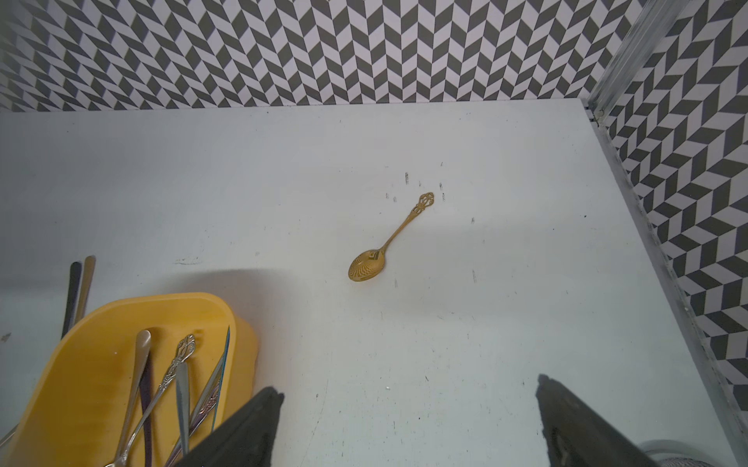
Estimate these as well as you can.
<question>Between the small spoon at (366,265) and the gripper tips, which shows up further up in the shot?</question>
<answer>The small spoon at (366,265).</answer>
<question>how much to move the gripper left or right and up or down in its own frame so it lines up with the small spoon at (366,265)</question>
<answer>0.033 m to the left; 0.081 m down.</answer>
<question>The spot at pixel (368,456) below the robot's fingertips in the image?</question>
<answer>Yes.</answer>
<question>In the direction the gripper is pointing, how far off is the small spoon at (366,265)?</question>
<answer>0.219 m.</answer>
